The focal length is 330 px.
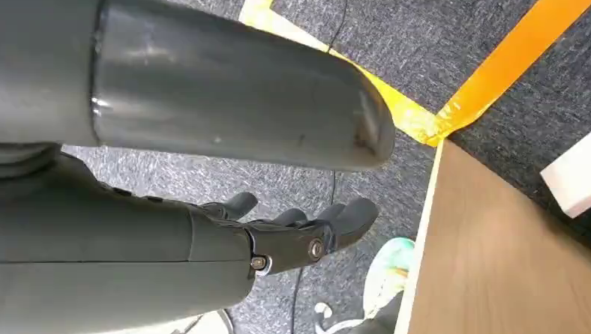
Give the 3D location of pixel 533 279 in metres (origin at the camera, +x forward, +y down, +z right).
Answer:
(0.361, 0.124, 0.262)

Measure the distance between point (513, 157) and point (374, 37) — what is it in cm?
33.2

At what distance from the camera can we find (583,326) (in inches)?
13.42

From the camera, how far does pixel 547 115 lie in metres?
0.54

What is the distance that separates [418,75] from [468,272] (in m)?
0.41

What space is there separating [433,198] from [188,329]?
106.2 cm

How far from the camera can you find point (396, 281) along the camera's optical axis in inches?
25.77

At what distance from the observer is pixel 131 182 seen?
1.07 metres

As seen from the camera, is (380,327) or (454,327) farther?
(380,327)

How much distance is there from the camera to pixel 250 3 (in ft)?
2.26

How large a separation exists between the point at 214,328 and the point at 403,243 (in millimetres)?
762

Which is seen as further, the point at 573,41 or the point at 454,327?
the point at 573,41

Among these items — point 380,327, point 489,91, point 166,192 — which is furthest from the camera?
point 166,192

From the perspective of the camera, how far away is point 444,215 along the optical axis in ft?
1.21

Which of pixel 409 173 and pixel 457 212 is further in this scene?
pixel 409 173

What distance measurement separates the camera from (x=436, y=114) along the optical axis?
24.06 inches

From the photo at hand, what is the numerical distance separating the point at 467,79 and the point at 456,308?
44.7 centimetres

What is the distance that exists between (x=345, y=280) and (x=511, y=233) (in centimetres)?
48.7

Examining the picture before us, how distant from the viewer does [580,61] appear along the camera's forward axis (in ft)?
1.65

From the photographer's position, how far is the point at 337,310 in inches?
34.85

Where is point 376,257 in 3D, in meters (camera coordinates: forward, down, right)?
(0.740, 0.207, 0.184)

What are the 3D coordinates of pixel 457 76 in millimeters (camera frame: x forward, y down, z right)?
(576, -160, 286)

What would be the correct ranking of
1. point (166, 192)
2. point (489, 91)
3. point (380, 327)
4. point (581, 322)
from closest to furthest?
point (581, 322), point (380, 327), point (489, 91), point (166, 192)
